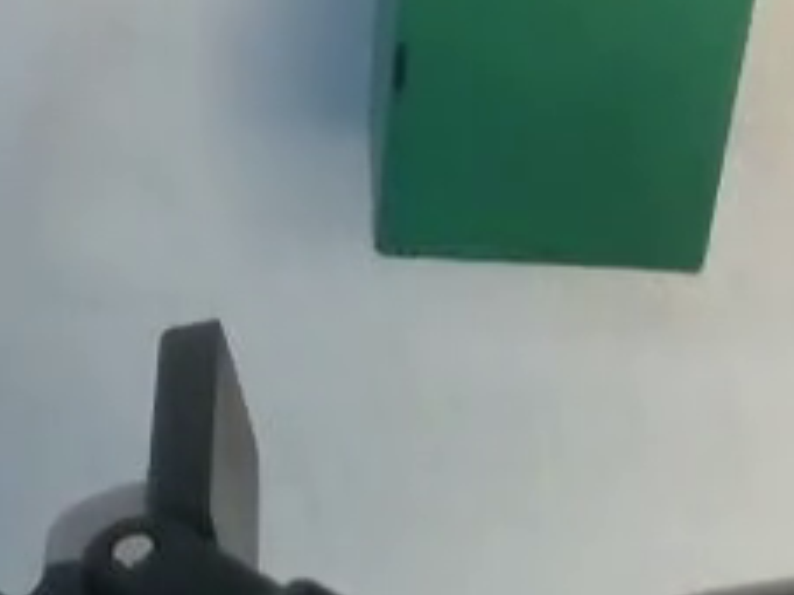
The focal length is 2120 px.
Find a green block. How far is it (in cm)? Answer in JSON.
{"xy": [557, 40], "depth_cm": 29.0}
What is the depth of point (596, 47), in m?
0.291
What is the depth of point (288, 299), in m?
0.370
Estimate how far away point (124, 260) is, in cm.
36.6
